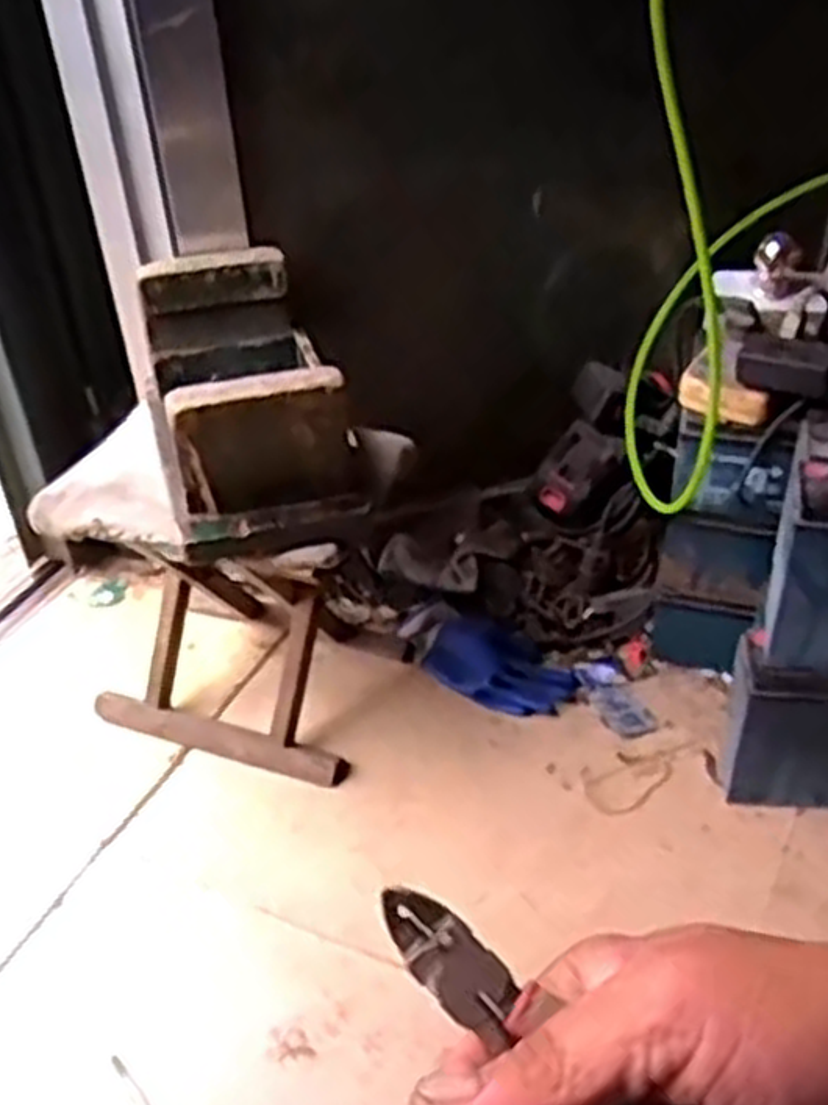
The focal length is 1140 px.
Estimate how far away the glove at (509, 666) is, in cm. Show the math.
Endpoints: (435, 633), (558, 710)
Physical size: about 15.1 cm
Apparent size = sqrt((558 - 435)^2 + (710 - 633)^2) = 145 px
Depth = focal length * physical size / apparent size = 1140 * 15.1 / 145 = 118.7 cm
